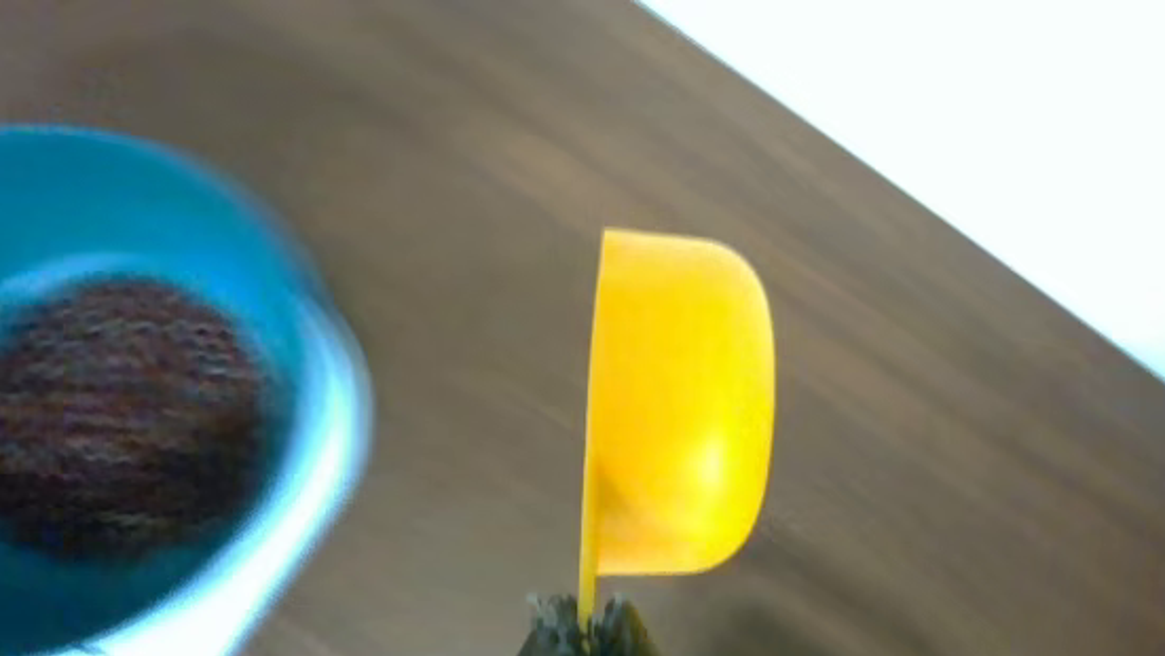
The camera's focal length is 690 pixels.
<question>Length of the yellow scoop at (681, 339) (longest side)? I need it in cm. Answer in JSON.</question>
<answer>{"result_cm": 5.6}</answer>
